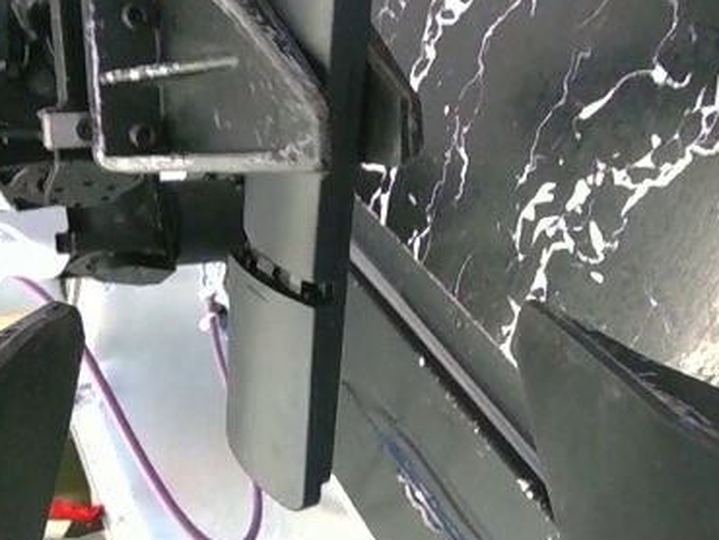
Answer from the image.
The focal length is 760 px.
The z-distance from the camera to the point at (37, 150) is 12.1 in.
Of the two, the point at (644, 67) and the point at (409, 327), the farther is the point at (409, 327).
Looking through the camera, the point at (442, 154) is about 15.8 in away.
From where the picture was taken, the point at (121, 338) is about 32.9 in away.
